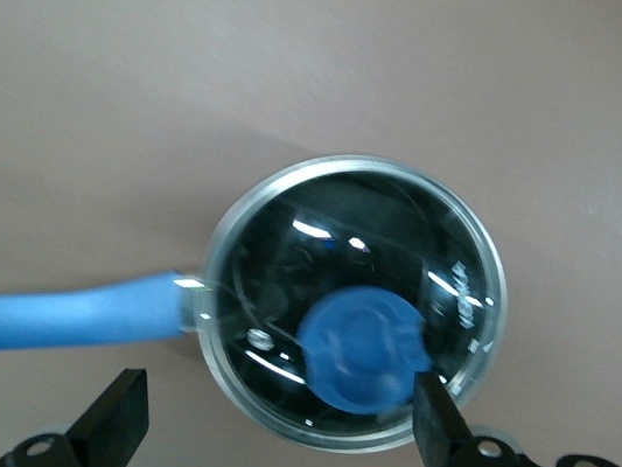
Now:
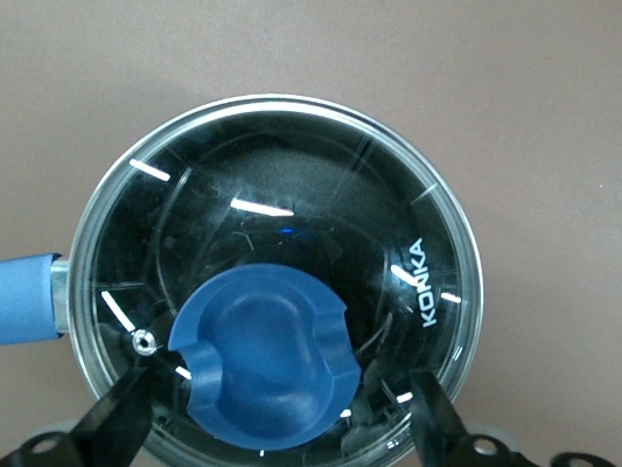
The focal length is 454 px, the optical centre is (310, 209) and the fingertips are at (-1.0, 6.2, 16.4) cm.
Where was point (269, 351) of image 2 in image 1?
[364, 346]
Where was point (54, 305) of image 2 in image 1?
[180, 311]
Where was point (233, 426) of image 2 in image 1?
[344, 398]
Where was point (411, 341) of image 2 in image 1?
[454, 335]
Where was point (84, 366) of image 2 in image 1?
[212, 357]
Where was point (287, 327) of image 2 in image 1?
[377, 330]
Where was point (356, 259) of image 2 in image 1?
[415, 278]
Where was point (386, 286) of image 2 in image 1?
[436, 297]
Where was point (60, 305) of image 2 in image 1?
[186, 311]
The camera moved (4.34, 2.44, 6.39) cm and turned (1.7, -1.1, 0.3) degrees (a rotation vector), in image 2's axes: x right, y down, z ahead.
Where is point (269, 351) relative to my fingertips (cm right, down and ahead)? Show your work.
Same point in image 1: (364, 346)
Lens distortion: small
Corrected for the turn = (364, 346) rotated by (-1.7, 1.1, -0.3) degrees = (374, 361)
Parallax in x = 374 − 269 = 105 px
Pixels from centre = 374 − 310 = 64 px
Depth = (focal length × move right − pixels from centre × move ahead) ÷ parallax = (454 × 4.34 − 64 × 6.39) ÷ 105 = (1970.36 − 408.96) ÷ 105 = 1561.4 ÷ 105 = 14.9 cm
Right of the camera = (x − centre x) × depth ÷ focal length = (269 − 310) × 14.9 ÷ 454 = -1.3 cm
Down from the camera = (y − centre y) × depth ÷ focal length = (351 − 209) × 14.9 ÷ 454 = 4.7 cm
Offset = (right, down, depth) − fingertips = (-1.3, 4.7, 14.9) − (-1.0, 6.2, 16.4) = (-0.3, -1.5, -1.5) cm
Would the fingertips close on that exact spot? maybe
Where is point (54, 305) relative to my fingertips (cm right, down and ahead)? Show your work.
Same point in image 1: (180, 311)
Lens distortion: small
Corrected for the turn = (180, 311) rotated by (-1.7, 1.1, -0.3) degrees = (189, 325)
Parallax in x = 189 − 54 = 135 px
Pixels from centre = 189 − 310 = -121 px
Depth = (focal length × move right − pixels from centre × move ahead) ÷ parallax = (454 × 4.34 − (-121) × 6.39) ÷ 135 = (1970.36 − (-773.19)) ÷ 135 = 2743.55 ÷ 135 = 20.3 cm
Right of the camera ≈ -11.6 cm
Down from the camera ≈ 4.3 cm
Offset = (right, down, depth) − fingertips = (-11.6, 4.3, 20.3) − (-1.0, 6.2, 16.4) = (-10.6, -1.9, 3.9) cm
Would the fingertips close on that exact spot? no
